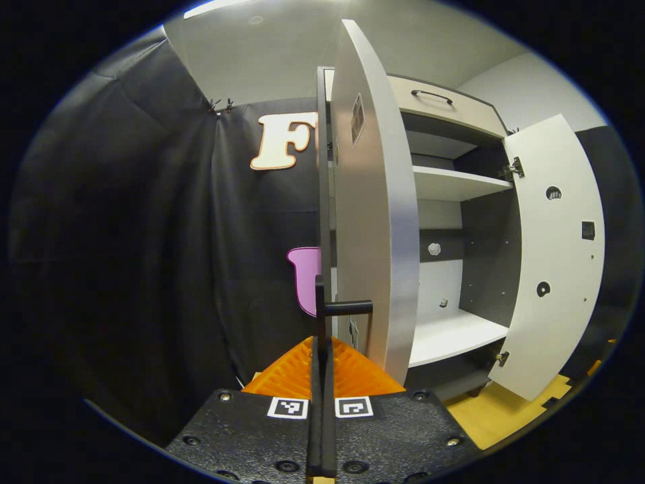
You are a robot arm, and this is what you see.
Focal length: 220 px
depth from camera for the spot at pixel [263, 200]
~746 millimetres
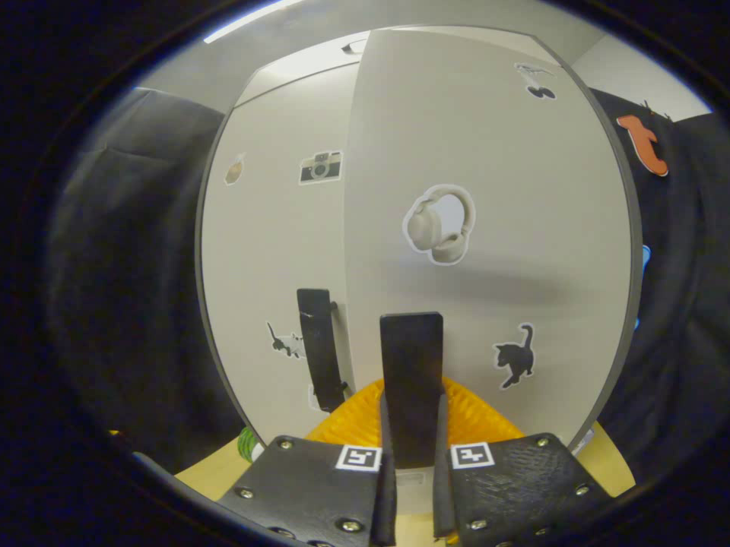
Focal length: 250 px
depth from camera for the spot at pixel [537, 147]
~119 millimetres
